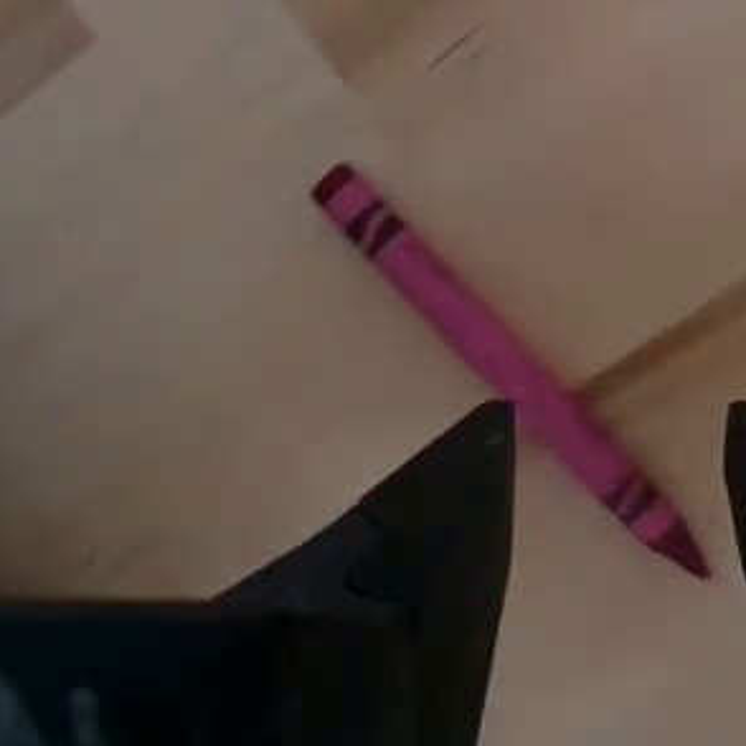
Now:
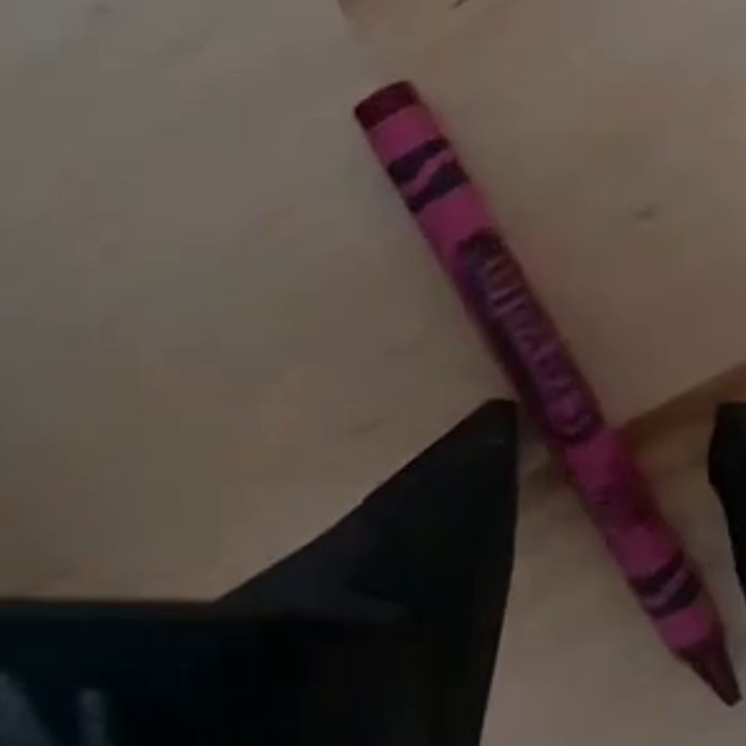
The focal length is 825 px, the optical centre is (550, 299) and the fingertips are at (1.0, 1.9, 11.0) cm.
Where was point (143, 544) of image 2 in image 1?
[205, 516]
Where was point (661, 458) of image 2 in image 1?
[614, 407]
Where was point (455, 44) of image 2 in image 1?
[430, 99]
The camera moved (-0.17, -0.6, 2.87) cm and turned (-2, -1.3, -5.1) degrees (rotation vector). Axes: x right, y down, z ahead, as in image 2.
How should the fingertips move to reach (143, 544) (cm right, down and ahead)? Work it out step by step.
In image 1: (205, 516)
Lens distortion: small
Corrected for the turn = (205, 516) rotated by (2, 1.3, 5.1) degrees = (213, 454)
Shift in y = 454 - 544 = -90 px
Pixels from centre = 454 - 299 = 155 px
Depth = (focal length · move down - pixels from centre · move ahead) / shift = (825 · (-0.6) - 155 · 2.87) / (-90) = (-495 - 444.85) / (-90) = -939.85 / (-90) = 10.4 cm
Right of the camera = (x - centre x) · depth / focal length = (143 - 550) · 10.4 / 825 = -5.1 cm
Down from the camera = (y - centre y) · depth / focal length = (544 - 299) · 10.4 / 825 = 3.1 cm
Offset = (right, down, depth) - fingertips = (-5.1, 3.1, 10.4) - (1.0, 1.9, 11.0) = (-6.1, 1.2, -0.6) cm
If I closed now, would that point be between the fingertips? no
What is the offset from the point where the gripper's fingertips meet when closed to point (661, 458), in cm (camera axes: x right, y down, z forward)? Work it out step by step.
In image 1: (614, 407)
Lens distortion: small
Corrected for the turn = (614, 407) rotated by (2, 1.3, 5.1) degrees = (624, 384)
Shift in y = 384 - 458 = -74 px
Pixels from centre = 384 - 299 = 85 px
Depth = (focal length · move down - pixels from centre · move ahead) / shift = (825 · (-0.6) - 85 · 2.87) / (-74) = (-495 - 243.95) / (-74) = -738.95 / (-74) = 10.0 cm
Right of the camera = (x - centre x) · depth / focal length = (661 - 550) · 10.0 / 825 = 1.3 cm
Down from the camera = (y - centre y) · depth / focal length = (458 - 299) · 10.0 / 825 = 1.9 cm
Offset = (right, down, depth) - fingertips = (1.3, 1.9, 10.0) - (1.0, 1.9, 11.0) = (0.3, 0.0, -1.0) cm
If I closed now, would that point be between the fingertips? yes
